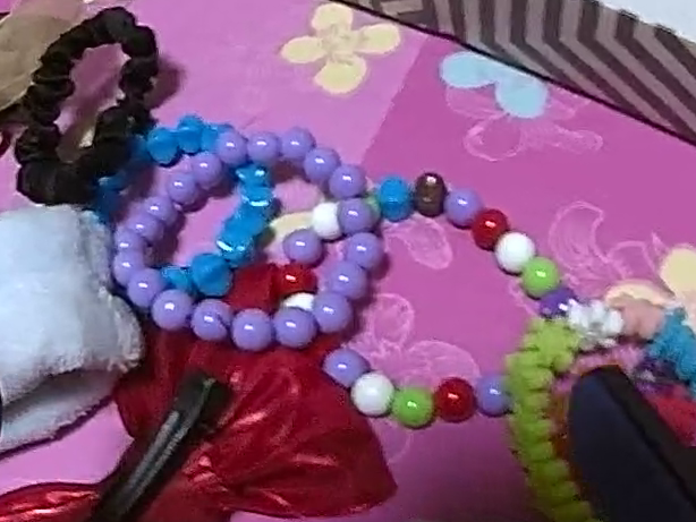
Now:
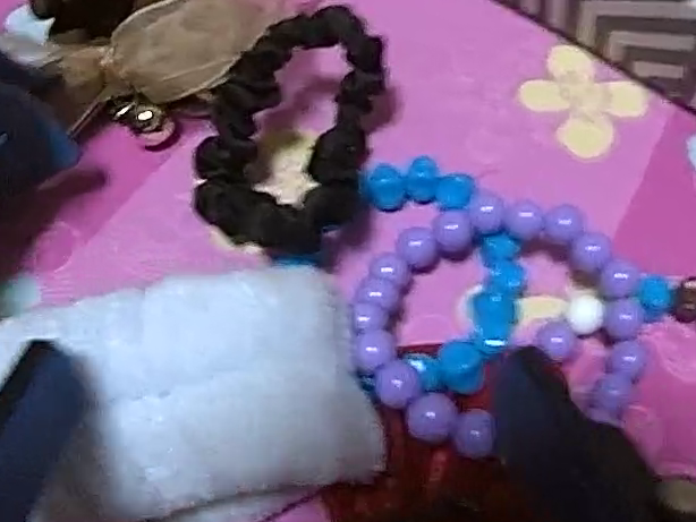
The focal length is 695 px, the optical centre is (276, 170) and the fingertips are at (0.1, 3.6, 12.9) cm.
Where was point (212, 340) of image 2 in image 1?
out of view
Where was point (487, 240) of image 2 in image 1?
[238, 172]
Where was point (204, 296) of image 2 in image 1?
out of view
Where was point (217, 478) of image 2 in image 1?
out of view
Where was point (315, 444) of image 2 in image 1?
[64, 335]
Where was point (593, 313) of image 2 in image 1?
[331, 216]
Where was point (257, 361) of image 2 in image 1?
[16, 276]
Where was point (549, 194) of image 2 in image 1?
[304, 128]
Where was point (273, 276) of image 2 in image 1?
[31, 213]
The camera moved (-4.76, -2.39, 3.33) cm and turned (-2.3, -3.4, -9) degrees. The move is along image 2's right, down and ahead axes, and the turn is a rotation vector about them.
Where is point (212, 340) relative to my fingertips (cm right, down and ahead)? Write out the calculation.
Same point in image 1: out of view, so can't triangulate
Depth ≈ 11.8 cm
Right of the camera = (x − centre x) × depth / focal length = (212 − 276) × 11.8 / 695 = -1.1 cm
Down from the camera = (y − centre y) × depth / focal length = (340 − 170) × 11.8 / 695 = 2.9 cm
Offset = (right, down, depth) − fingertips = (-1.1, 2.9, 11.8) − (0.1, 3.6, 12.9) = (-1.2, -0.7, -1.1) cm
Would the fingertips close on that exact spot? yes
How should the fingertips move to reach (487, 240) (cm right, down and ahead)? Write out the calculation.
Same point in image 1: (238, 172)
Lens distortion: small
Without the rotation = (238, 172) rotated by (2.3, 3.4, 9) degrees = (281, 141)
Shift in x = 281 − 487 = -206 px
Pixels from centre = 281 − 276 = 5 px
Depth = (focal length × move right − pixels from centre × move ahead) / shift = (695 × (-4.76) − 5 × 3.33) / (-206) = (-3308.2 − 16.65) / (-206) = -3324.85 / (-206) = 16.1 cm
Right of the camera ≈ 5.1 cm
Down from the camera ≈ 1.7 cm
Offset = (right, down, depth) − fingertips = (5.1, 1.7, 16.1) − (0.1, 3.6, 12.9) = (5.0, -1.9, 3.2) cm
Would the fingertips close on that exact spot? no
